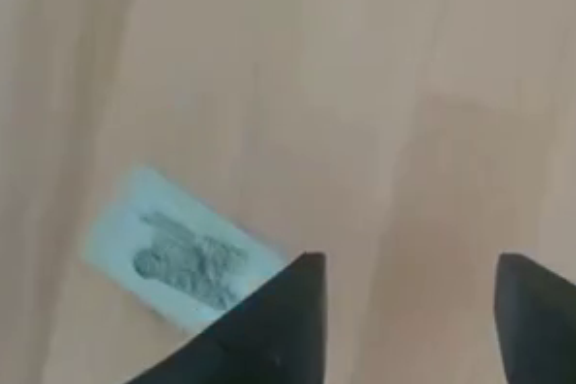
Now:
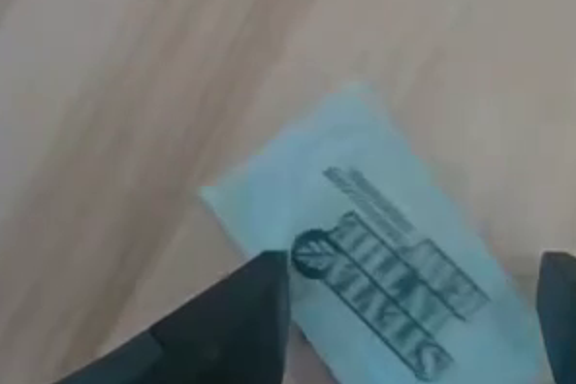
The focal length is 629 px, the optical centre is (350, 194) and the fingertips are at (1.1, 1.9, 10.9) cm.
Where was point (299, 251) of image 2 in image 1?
[138, 265]
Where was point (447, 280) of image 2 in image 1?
[223, 255]
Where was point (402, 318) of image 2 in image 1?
[207, 284]
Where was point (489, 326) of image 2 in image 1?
[254, 273]
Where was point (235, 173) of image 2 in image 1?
[90, 235]
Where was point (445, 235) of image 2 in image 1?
[213, 230]
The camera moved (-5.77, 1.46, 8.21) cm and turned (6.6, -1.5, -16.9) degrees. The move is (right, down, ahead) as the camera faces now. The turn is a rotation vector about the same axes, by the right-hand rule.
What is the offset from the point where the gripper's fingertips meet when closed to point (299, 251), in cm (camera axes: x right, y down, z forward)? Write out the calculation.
In image 1: (138, 265)
Lens distortion: small
Corrected for the turn = (138, 265) rotated by (-6.6, 1.5, 16.9) degrees = (131, 274)
Parallax in x = 131 − 299 = -168 px
Pixels from centre = 131 − 350 = -219 px
Depth = (focal length × move right − pixels from centre × move ahead) ÷ parallax = (629 × (-5.77) − (-219) × 8.21) ÷ (-168) = (-3629.33 − (-1797.99)) ÷ (-168) = -1831.34 ÷ (-168) = 10.9 cm
Right of the camera = (x − centre x) × depth ÷ focal length = (299 − 350) × 10.9 ÷ 629 = -0.9 cm
Down from the camera = (y − centre y) × depth ÷ focal length = (251 − 194) × 10.9 ÷ 629 = 1.0 cm
Offset = (right, down, depth) − fingertips = (-0.9, 1.0, 10.9) − (1.1, 1.9, 10.9) = (-2.0, -0.9, 0.0) cm
If I closed now, would that point be between the fingertips? yes
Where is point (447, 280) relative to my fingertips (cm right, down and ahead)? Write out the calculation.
In image 1: (223, 255)
Lens distortion: small
Corrected for the turn = (223, 255) rotated by (-6.6, 1.5, 16.9) degrees = (215, 290)
Parallax in x = 215 − 447 = -232 px
Pixels from centre = 215 − 350 = -135 px
Depth = (focal length × move right − pixels from centre × move ahead) ÷ parallax = (629 × (-5.77) − (-135) × 8.21) ÷ (-232) = (-3629.33 − (-1108.35)) ÷ (-232) = -2520.98 ÷ (-232) = 10.9 cm
Right of the camera = (x − centre x) × depth ÷ focal length = (447 − 350) × 10.9 ÷ 629 = 1.7 cm
Down from the camera = (y − centre y) × depth ÷ focal length = (280 − 194) × 10.9 ÷ 629 = 1.5 cm
Offset = (right, down, depth) − fingertips = (1.7, 1.5, 10.9) − (1.1, 1.9, 10.9) = (0.6, -0.4, 0.0) cm
If I closed now, would that point be between the fingertips? yes
